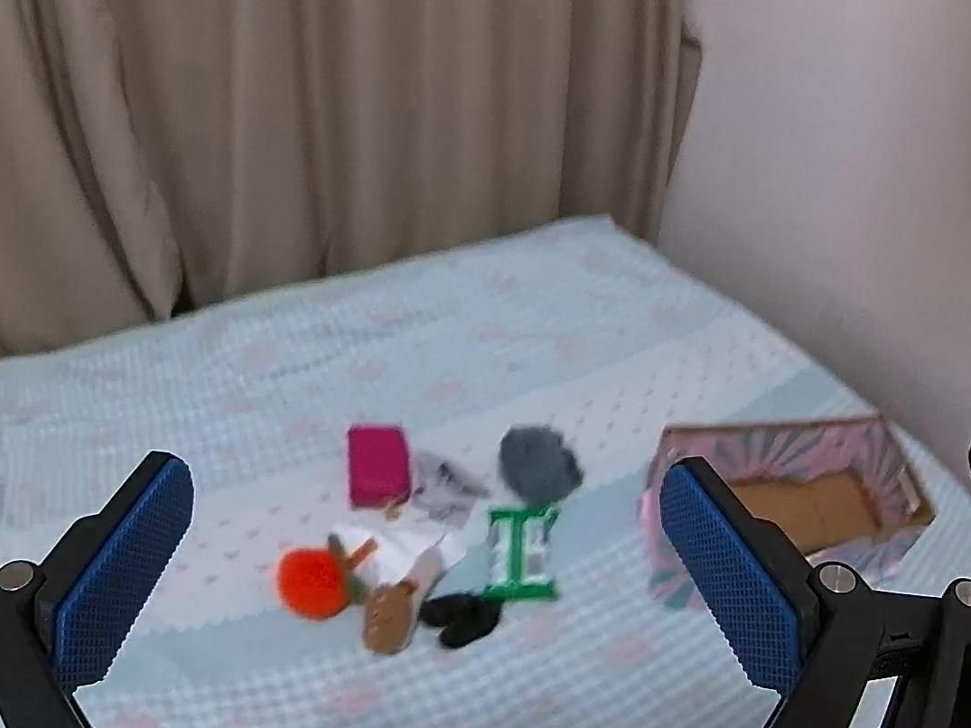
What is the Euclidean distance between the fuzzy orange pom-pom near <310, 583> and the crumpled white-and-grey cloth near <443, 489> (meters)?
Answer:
0.213 m.
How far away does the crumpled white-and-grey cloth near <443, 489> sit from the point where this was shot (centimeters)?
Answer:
65.7 cm.
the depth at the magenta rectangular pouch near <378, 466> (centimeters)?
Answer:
65.0 cm.
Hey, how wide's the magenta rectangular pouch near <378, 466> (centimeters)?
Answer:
7.5 cm.
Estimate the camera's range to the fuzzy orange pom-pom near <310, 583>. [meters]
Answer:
0.506 m.
